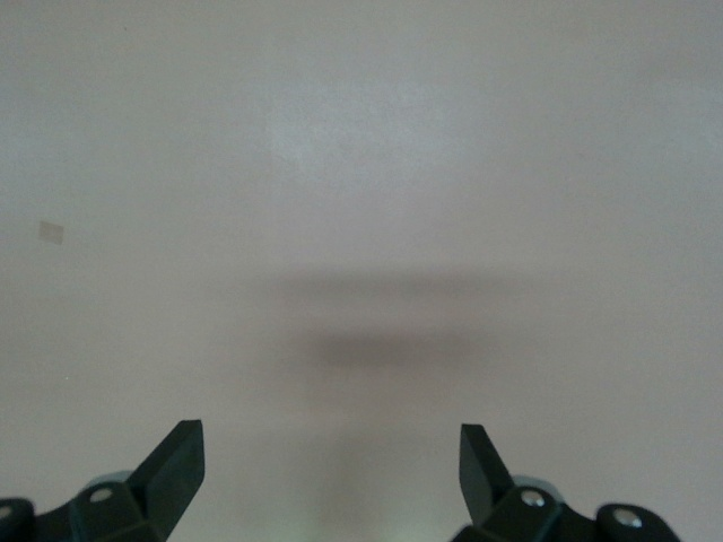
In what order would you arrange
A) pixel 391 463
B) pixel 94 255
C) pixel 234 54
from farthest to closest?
pixel 391 463 → pixel 94 255 → pixel 234 54

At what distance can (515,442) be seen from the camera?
1.900 ft

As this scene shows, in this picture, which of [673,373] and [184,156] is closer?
[184,156]

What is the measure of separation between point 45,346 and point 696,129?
0.850m

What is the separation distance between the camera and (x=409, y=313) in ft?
1.806

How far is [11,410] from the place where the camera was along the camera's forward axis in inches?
22.86

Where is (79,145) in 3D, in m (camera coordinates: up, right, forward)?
(0.153, -0.342, 0.519)

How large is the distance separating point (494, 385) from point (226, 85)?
495 millimetres

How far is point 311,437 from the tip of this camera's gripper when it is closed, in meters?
0.451

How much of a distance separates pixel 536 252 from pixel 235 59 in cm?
42.4

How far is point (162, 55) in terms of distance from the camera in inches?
19.72

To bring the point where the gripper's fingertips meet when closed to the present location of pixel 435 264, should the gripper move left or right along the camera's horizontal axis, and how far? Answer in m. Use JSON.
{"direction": "right", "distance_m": 0.098}

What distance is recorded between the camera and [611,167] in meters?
0.518

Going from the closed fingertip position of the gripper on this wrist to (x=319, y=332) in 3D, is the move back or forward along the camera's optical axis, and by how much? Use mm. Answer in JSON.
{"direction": "forward", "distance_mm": 392}

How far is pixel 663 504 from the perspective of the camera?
1.943 ft

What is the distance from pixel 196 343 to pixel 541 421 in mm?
463

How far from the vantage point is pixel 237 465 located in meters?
0.590

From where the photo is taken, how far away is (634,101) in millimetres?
504

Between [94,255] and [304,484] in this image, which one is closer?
[94,255]

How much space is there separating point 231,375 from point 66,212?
28.6 centimetres

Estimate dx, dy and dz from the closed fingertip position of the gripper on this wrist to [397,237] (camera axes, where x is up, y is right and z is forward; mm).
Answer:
(103, 51, 371)

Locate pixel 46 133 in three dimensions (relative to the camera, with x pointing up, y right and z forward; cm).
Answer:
(16.6, -38.0, 51.7)

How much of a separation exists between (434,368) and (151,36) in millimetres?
522

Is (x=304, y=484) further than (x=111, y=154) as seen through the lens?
Yes

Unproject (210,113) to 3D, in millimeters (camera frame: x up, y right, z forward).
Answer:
(188, -181, 512)

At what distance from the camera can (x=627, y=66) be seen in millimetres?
498

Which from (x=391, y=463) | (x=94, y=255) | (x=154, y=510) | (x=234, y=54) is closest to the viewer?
(x=154, y=510)
